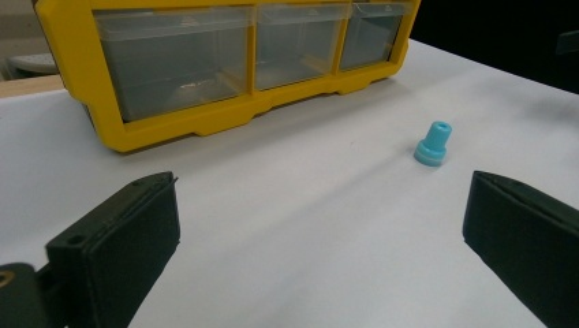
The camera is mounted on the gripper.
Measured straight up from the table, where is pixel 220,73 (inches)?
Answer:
2.0 inches
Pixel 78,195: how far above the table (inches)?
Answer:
0.0 inches
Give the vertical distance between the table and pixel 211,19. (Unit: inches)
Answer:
4.0 inches
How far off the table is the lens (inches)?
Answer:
6.3 inches
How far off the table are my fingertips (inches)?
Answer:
3.3 inches
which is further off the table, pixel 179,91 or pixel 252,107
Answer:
Pixel 179,91
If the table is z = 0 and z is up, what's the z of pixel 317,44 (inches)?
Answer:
2.5 inches
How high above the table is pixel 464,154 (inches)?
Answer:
0.0 inches
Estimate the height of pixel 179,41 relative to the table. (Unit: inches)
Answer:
3.3 inches
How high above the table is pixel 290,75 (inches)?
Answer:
1.4 inches
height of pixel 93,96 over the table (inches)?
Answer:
2.3 inches
